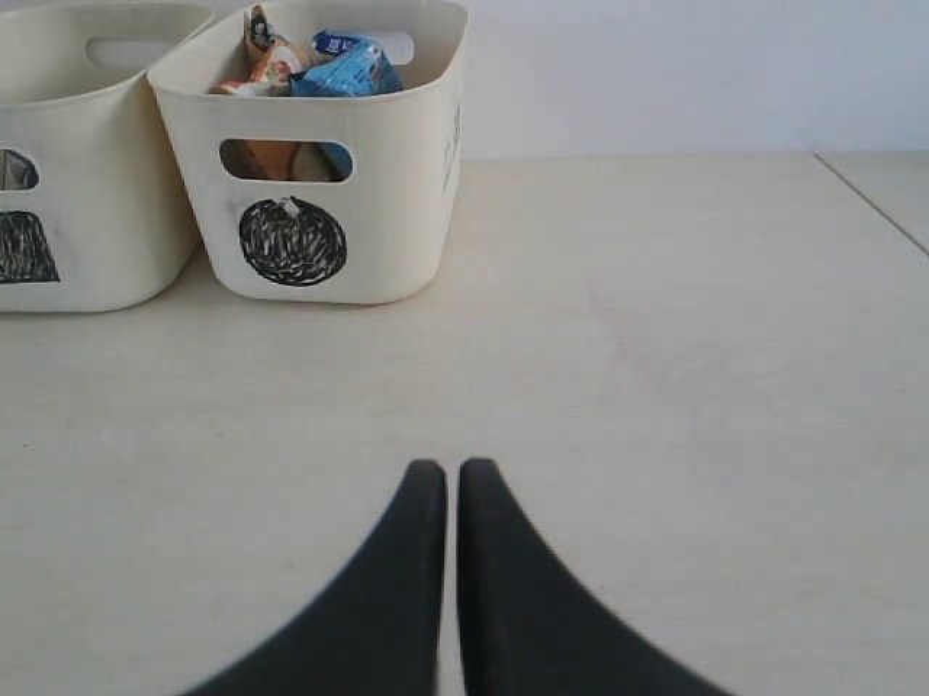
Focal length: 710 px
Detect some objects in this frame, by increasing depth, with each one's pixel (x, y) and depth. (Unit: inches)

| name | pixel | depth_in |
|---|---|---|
| white plastic bin | [95, 212] | 17.1 |
| white plastic bin | [375, 237] | 17.3 |
| blue snack bag | [363, 70] | 18.8 |

